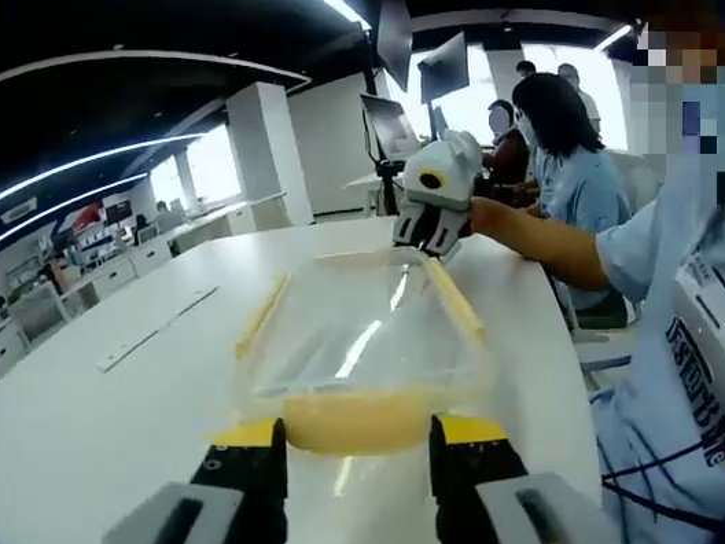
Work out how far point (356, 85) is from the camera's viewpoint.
160.3 in.
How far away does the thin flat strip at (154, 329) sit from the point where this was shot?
15.7 in.
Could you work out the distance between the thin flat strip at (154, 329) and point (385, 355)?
16.5 in.
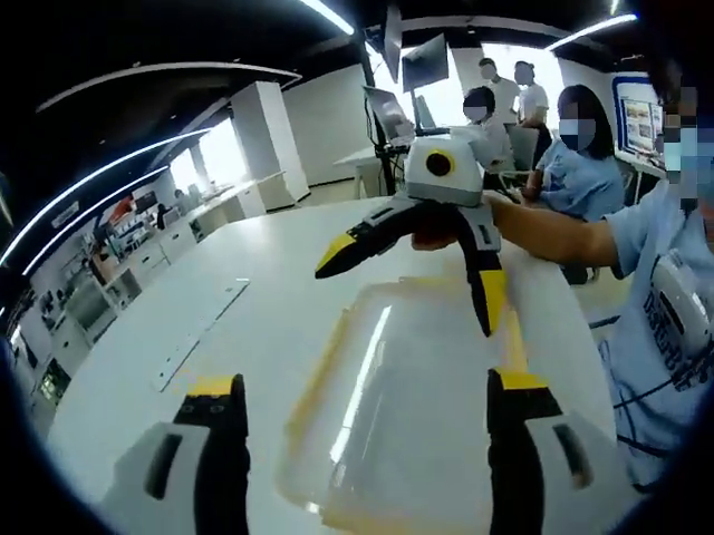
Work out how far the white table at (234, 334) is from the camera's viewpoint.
12.6 in.
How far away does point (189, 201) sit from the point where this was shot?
146.7 in.
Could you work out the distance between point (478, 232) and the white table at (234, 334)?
14.1 in.
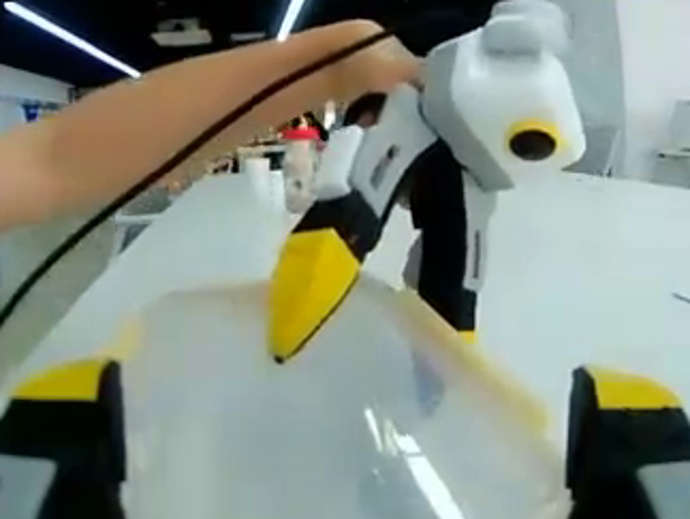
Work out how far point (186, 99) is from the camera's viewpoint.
10.0 in.
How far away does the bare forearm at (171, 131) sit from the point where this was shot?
10.1 in.
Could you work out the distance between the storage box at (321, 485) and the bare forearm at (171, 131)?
8.6 in.
